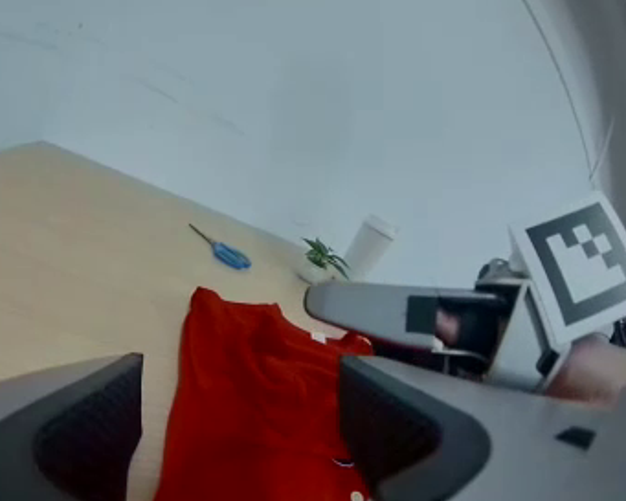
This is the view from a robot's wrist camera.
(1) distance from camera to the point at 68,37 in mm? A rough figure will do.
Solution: 345mm.
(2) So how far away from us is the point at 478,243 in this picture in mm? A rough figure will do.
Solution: 1306mm.
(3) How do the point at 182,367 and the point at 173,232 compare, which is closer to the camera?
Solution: The point at 182,367.
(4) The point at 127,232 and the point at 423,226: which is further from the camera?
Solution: The point at 423,226.
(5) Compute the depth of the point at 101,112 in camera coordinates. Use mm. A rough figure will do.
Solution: 459mm.
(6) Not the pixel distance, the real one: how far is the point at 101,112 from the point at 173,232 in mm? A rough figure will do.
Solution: 363mm.
